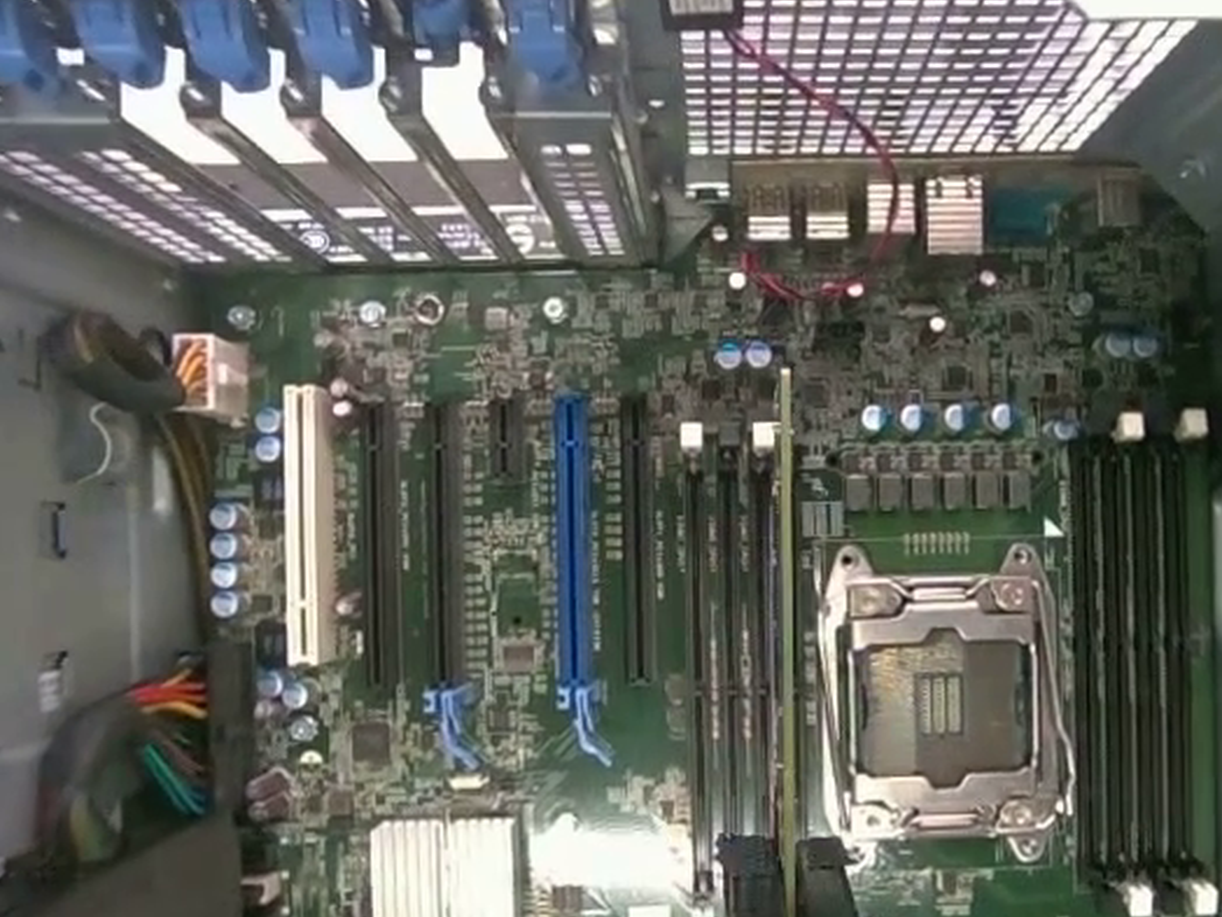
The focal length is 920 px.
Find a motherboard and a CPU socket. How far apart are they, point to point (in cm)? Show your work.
Motherboard: at (521, 486), depth ~ 29.4 cm
CPU socket: at (940, 724), depth ~ 29.3 cm
Gap in the image plane ~ 15.4 cm
Depth gap = 29.4 - 29.3 = 0.1 cm
Distance = sqrt(gap in the image plane**2 + depth gap**2) = sqrt(15.4**2 + 0.1**2) = 15.4 cm
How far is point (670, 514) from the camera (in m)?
0.294
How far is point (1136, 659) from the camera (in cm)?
29.5
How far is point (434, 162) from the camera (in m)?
0.212
